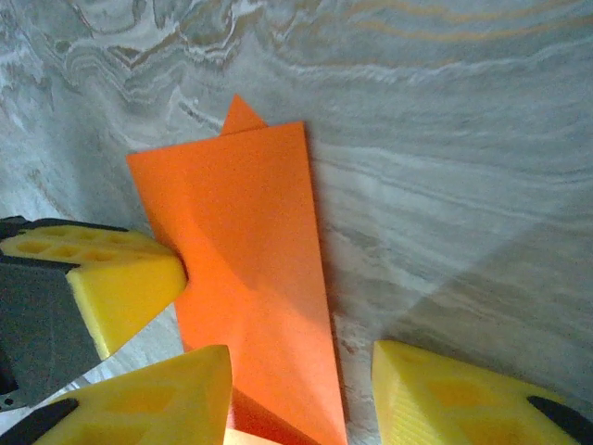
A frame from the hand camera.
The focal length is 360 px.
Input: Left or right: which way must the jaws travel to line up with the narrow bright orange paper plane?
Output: left
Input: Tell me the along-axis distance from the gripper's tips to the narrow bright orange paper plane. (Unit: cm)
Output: 3.6
